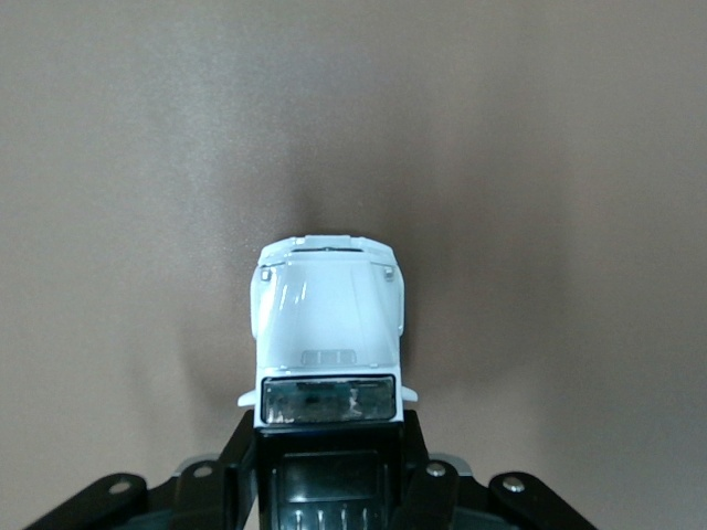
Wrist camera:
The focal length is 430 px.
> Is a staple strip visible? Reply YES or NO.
NO
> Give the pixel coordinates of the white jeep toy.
(327, 331)
